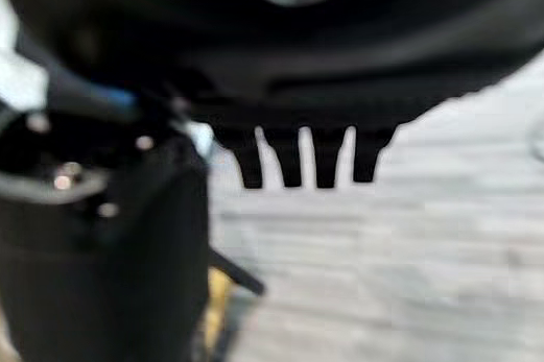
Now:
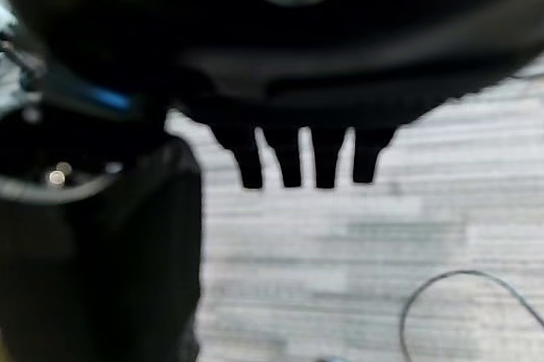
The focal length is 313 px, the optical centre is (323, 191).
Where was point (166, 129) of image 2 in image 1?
on the gripper
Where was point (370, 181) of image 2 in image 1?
on the gripper
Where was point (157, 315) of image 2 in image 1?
on the gripper
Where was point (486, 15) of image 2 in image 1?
on the gripper
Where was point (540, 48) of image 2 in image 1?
on the gripper
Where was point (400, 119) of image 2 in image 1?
on the gripper
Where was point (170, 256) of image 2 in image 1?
on the gripper
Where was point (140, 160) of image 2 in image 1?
on the gripper
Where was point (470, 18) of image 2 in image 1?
on the gripper
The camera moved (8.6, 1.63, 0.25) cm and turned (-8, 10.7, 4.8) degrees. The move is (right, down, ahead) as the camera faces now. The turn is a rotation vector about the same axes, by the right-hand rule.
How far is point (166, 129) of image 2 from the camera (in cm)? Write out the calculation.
In image 1: it moves with the camera, so can't triangulate
Estimated depth: about 7.0 cm
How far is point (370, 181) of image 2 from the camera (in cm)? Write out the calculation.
In image 1: it moves with the camera, so can't triangulate
Estimated depth: about 13.6 cm
